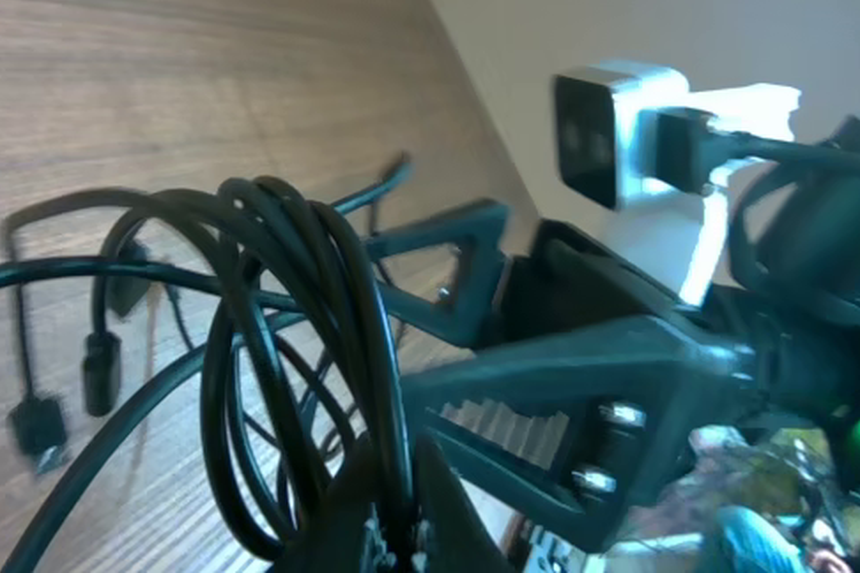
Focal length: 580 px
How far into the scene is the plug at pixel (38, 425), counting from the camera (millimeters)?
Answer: 251 millimeters
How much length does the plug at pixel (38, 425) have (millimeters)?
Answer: 34 millimeters
